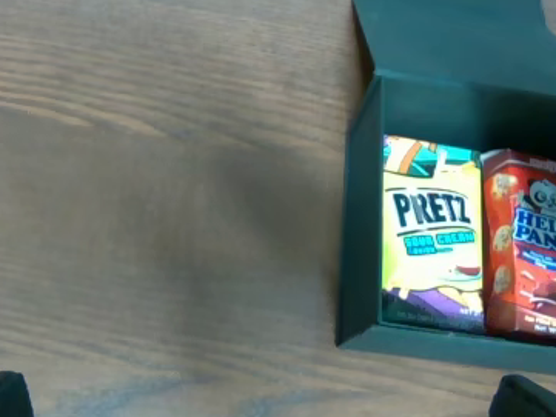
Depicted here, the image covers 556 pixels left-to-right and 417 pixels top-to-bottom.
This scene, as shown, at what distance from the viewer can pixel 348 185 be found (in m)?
0.396

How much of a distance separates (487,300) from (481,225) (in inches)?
2.27

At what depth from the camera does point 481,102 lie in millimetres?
374

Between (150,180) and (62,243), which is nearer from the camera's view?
(62,243)

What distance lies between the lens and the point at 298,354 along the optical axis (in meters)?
0.347

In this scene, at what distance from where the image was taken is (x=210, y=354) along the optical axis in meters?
0.338

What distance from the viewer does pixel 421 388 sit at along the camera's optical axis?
349 millimetres

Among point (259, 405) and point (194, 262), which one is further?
point (194, 262)

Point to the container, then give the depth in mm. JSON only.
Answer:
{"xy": [359, 210], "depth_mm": 357}

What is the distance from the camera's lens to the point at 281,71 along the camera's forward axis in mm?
447

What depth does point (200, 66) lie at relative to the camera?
43.7 centimetres

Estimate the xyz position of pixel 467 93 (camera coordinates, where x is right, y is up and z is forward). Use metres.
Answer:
(0.136, 0.083, 0.368)

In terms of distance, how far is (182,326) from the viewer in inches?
13.49

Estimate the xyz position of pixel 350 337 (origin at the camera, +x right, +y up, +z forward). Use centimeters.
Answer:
(4.7, -8.4, 32.5)

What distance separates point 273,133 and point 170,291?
0.157 meters

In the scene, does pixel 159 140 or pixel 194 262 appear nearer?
pixel 194 262

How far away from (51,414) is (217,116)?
254 mm

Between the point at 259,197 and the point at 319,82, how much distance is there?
5.04 inches
